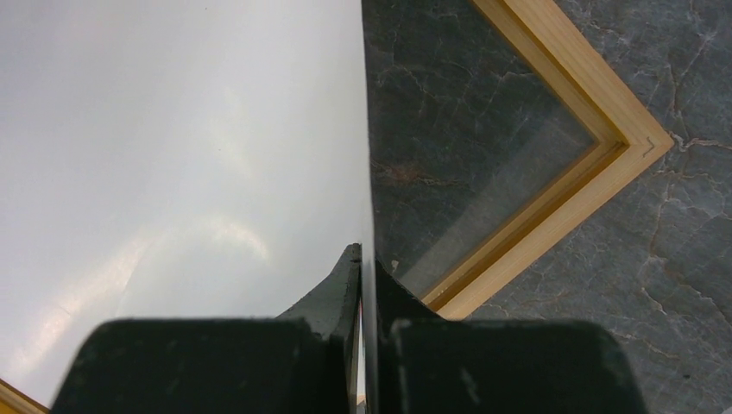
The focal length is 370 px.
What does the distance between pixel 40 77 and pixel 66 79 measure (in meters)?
0.015

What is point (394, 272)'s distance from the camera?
0.758 feet

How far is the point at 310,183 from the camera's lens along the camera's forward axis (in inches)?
8.31

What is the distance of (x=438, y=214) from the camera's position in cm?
21.8

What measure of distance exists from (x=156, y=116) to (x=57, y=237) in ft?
0.354

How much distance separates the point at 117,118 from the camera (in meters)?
0.210

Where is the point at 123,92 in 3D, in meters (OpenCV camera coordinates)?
(-0.134, -0.065, 0.206)

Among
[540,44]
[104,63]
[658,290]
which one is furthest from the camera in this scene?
[658,290]

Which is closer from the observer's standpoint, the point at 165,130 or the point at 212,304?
the point at 165,130

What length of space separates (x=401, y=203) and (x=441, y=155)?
3.6cm

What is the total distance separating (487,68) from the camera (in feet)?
0.635

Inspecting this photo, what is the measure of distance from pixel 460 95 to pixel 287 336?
7.45 inches

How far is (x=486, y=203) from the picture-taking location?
8.45 inches

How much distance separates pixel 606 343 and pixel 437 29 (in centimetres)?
18.9

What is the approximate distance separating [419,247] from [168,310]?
16.9 centimetres

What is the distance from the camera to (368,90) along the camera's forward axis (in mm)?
200

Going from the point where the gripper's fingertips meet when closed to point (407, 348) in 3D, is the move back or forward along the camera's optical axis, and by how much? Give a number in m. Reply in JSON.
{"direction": "back", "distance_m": 0.116}

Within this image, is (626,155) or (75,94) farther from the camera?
(75,94)

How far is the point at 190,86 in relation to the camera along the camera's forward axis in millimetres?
202

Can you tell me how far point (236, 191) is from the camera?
21.6 centimetres

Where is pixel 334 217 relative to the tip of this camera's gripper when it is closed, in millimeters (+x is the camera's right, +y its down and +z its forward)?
(-16, -12, 66)

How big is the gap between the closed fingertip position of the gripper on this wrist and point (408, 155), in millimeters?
80

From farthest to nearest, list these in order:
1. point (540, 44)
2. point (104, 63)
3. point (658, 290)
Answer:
point (658, 290)
point (104, 63)
point (540, 44)

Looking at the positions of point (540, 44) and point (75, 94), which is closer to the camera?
point (540, 44)

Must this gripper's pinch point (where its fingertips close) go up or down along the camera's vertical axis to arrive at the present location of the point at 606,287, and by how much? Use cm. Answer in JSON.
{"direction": "down", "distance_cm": 3.1}

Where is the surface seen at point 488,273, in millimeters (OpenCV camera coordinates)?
(69, 36, 208)

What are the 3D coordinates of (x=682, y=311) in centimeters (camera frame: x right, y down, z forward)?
(19.5, 6.4, 22.7)
